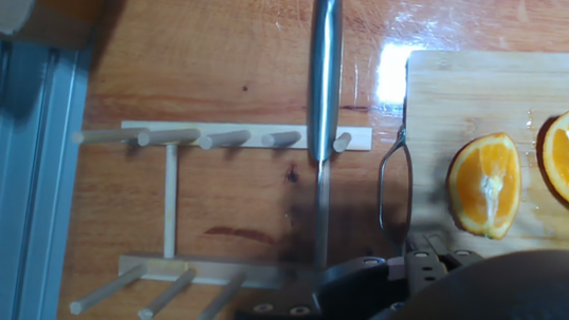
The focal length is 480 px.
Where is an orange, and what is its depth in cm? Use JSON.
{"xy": [485, 180], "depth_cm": 35.7}
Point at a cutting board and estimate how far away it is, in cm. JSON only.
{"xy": [480, 93], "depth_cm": 38.8}
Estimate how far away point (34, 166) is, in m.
0.43
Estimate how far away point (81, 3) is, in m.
0.39
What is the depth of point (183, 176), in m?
0.42
